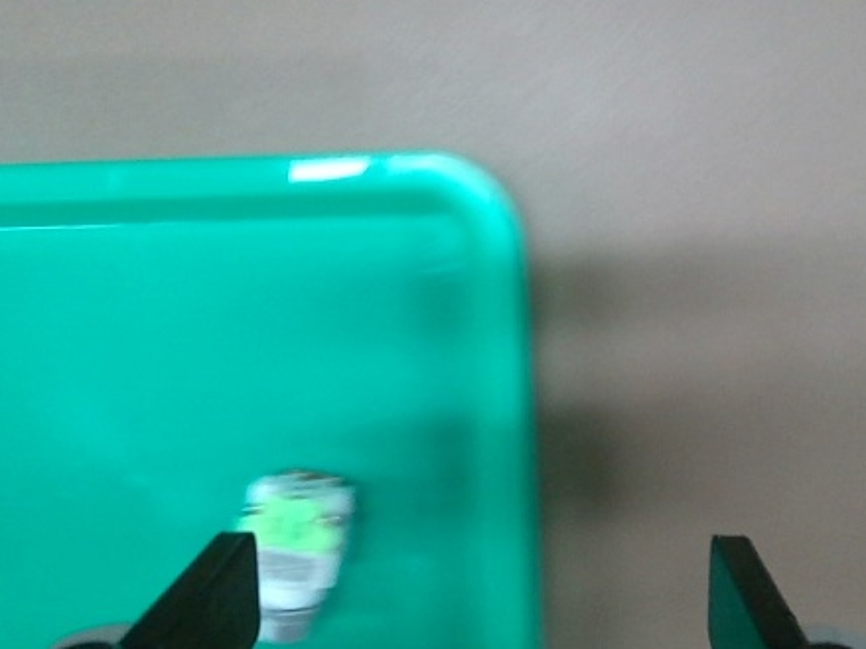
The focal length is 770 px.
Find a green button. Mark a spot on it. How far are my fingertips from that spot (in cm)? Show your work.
Where the fingertips would meet: at (486, 552), depth ~ 16.4 cm
Green button: at (283, 521), depth ~ 29.2 cm
Forward = object depth - fingertip depth = 29.2 - 16.4 = 12.8 cm
Right of the fingertips ~ -8.6 cm
Down from the fingertips ~ 3.7 cm
Distance = sqrt(forward**2 + right**2 + down**2) = sqrt(12.8**2 + (-8.6)**2 + 3.7**2) = 15.9 cm
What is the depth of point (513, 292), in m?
0.279
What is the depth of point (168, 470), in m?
0.318
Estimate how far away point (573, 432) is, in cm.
31.4
